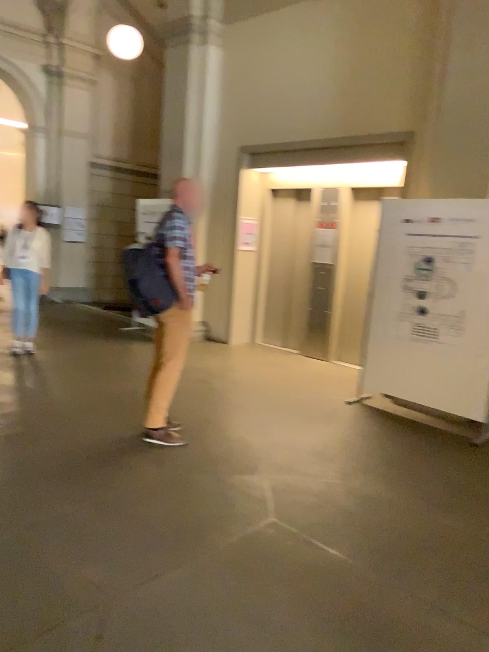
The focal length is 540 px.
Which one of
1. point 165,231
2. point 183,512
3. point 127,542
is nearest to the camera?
point 127,542

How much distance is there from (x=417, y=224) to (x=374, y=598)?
3.35 m

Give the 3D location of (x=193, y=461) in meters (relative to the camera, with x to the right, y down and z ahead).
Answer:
(-0.34, 0.91, 3.57)

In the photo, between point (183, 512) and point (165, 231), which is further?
point (165, 231)

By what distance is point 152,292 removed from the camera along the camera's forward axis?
3590 mm

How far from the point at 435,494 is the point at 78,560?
2.14m

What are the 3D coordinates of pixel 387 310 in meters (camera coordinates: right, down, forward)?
(1.30, -0.12, 4.95)

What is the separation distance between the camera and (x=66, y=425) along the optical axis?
4.01 metres

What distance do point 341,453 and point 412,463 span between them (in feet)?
1.63

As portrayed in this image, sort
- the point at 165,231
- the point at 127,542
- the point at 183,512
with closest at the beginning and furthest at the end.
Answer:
1. the point at 127,542
2. the point at 183,512
3. the point at 165,231

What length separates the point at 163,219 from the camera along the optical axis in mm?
3686

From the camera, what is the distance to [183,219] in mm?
3732

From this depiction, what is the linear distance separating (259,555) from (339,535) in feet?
1.56

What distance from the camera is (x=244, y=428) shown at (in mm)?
4270

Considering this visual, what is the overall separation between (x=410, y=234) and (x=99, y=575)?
379 centimetres

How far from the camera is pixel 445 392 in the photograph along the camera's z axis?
4.64 metres

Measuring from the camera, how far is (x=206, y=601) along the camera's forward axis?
2.22m

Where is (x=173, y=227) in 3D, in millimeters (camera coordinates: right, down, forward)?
(-491, -661, 3658)

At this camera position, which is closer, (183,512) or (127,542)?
(127,542)

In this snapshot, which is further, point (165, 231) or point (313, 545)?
point (165, 231)

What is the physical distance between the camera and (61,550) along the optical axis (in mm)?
2484

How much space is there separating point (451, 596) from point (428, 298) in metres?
2.81

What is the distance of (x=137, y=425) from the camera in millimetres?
4148
